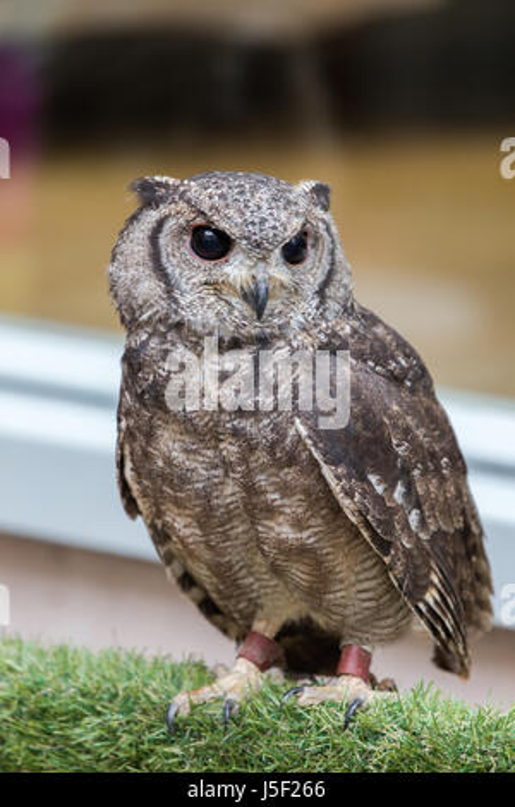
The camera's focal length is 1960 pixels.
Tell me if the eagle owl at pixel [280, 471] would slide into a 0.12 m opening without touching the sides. No.
